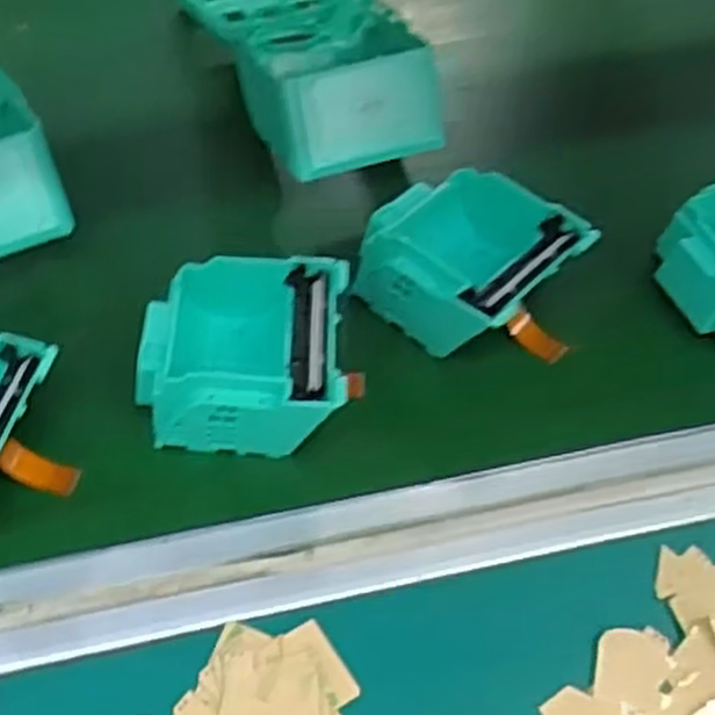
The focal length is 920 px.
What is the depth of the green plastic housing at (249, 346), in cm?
37.0
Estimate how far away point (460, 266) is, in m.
0.381
